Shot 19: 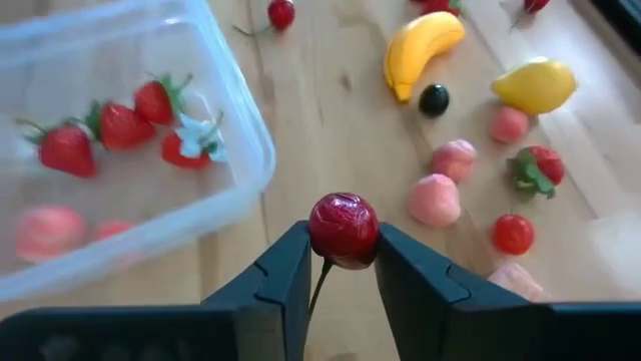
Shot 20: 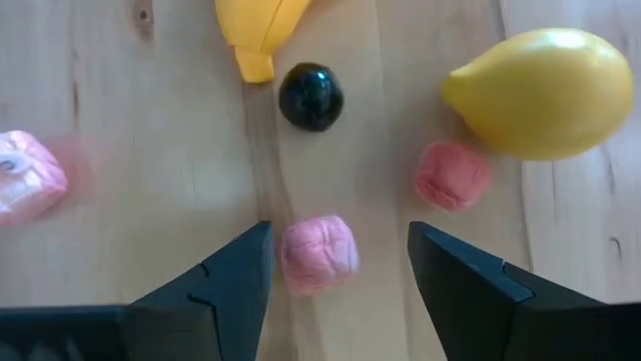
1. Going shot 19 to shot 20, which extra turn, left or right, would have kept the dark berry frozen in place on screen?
left
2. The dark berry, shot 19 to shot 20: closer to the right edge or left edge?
left edge
